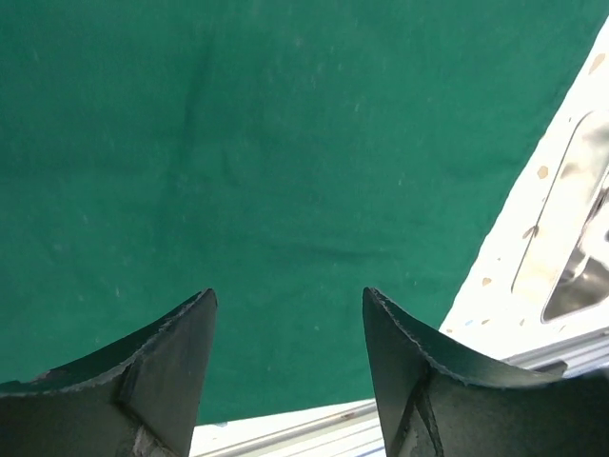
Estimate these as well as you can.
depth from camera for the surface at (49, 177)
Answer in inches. About 7.4 in from the camera.
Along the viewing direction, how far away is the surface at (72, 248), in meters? Looks like 0.208 m.
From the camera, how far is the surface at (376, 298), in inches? Close to 5.0 in.
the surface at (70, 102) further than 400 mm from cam no
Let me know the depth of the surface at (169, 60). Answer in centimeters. 18.7 cm.
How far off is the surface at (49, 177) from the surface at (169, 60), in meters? approx 0.086 m
